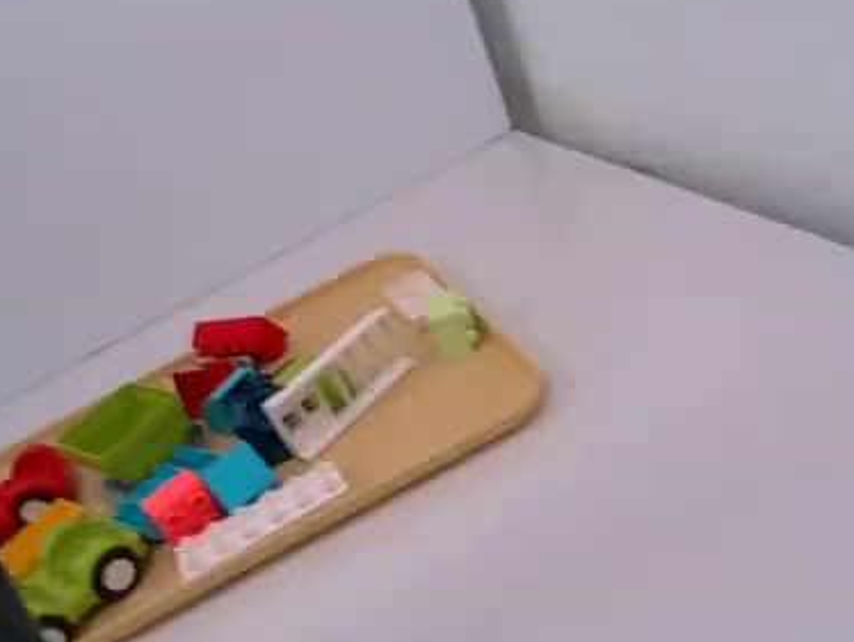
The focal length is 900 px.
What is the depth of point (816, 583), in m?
0.330
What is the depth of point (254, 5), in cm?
73.3
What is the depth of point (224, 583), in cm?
46.1
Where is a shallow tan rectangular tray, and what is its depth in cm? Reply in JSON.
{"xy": [446, 410], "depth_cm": 50.6}
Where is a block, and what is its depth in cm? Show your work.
Pixel: (238, 478)
Endpoints: (216, 494), (261, 459)
Size in the image = sqrt((261 - 216)^2 + (494 - 459)^2) = 57 px
True size: about 3.0 cm
Depth = focal length * true size / size in the image = 900 * 3.0 / 57 = 47.4 cm
